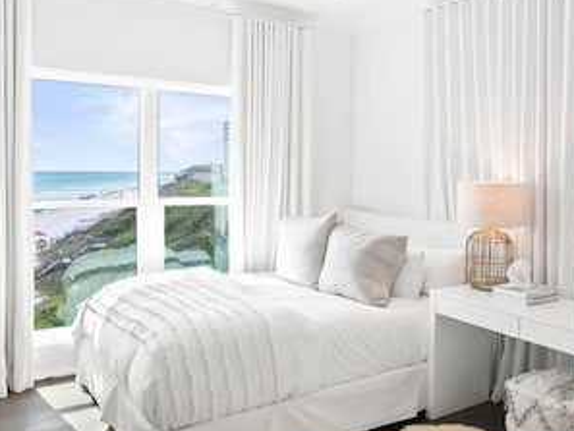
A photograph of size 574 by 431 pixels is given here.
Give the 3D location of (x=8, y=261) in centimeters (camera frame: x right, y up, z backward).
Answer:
(-169, -27, -365)

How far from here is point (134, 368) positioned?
8.28 ft

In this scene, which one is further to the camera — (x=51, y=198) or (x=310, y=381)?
(x=51, y=198)

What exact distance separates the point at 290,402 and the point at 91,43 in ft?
9.04

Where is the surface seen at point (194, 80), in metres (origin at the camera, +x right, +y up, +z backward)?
(-0.68, 1.04, -4.24)

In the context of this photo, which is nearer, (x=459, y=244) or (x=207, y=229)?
(x=459, y=244)

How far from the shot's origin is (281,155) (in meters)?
4.50

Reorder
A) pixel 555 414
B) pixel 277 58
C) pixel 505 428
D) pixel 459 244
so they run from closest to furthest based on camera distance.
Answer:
pixel 555 414 → pixel 505 428 → pixel 459 244 → pixel 277 58

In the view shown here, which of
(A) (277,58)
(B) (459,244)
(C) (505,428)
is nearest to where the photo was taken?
(C) (505,428)

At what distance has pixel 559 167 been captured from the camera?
2950 mm

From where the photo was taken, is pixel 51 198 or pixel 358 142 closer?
pixel 51 198

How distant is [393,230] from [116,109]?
223 cm

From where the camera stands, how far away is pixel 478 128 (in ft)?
11.3

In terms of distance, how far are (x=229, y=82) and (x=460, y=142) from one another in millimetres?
1878

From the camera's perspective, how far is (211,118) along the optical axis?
4.48 meters

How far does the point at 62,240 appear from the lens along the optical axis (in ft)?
13.4

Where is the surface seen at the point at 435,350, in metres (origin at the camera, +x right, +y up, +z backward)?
(0.83, -0.74, -3.00)

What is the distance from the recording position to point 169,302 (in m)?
2.91

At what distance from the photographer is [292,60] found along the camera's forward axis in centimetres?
452

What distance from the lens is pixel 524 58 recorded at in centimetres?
308

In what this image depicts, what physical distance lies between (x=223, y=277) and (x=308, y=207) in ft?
4.48

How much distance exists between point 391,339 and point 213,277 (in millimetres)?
1168

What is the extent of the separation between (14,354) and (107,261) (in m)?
0.84
